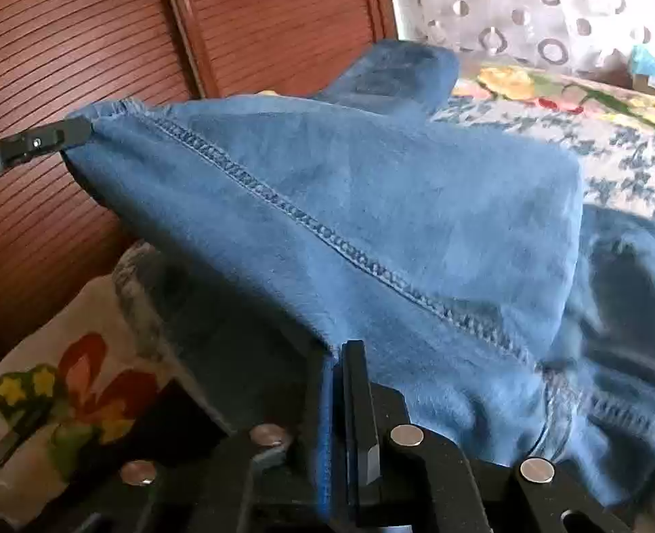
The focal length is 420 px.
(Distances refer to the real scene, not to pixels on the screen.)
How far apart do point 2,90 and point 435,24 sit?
206.2 cm

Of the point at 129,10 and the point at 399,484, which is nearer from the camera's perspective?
the point at 399,484

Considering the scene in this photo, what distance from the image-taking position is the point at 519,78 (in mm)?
1287

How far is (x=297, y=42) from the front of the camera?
1.007 meters

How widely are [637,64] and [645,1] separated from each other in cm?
31.6

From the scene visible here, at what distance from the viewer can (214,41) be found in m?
0.840

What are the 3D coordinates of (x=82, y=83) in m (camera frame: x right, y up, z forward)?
(-0.493, 0.360, 0.681)

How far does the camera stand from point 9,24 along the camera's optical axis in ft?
1.705

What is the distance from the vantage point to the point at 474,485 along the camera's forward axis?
6.5 cm

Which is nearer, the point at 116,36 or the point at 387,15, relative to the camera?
the point at 116,36

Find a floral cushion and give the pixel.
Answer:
[61, 397]

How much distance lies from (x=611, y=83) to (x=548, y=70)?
33.6 centimetres

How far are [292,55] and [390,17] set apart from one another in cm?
48.1

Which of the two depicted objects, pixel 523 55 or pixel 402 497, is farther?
pixel 523 55

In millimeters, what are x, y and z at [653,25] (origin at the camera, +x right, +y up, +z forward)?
(1458, 1064, 1221)

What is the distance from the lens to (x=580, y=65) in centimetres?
159.8

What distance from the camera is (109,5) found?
650 millimetres

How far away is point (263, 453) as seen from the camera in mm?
76
